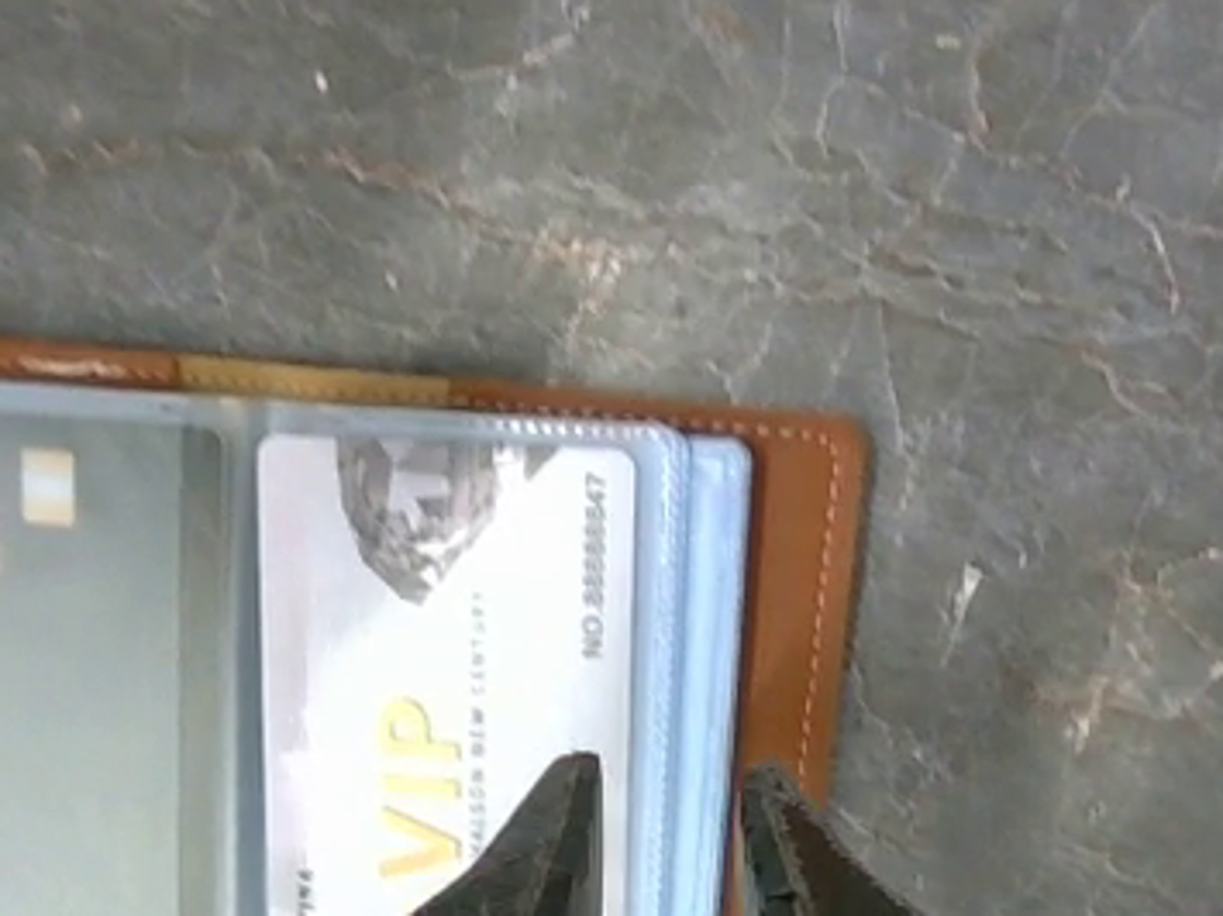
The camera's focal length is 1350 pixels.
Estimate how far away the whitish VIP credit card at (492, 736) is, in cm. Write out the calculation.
Real span ≈ 5.4 cm
Endpoints: (268, 732), (629, 739)
Span in pixels = sqrt((629 - 268)^2 + (739 - 732)^2) = 361 px
Distance = focal length * real span / span in pixels = 1350 * 5.4 / 361 = 20.2 cm
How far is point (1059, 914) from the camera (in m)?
0.190
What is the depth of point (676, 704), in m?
0.185
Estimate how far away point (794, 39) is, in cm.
17.8
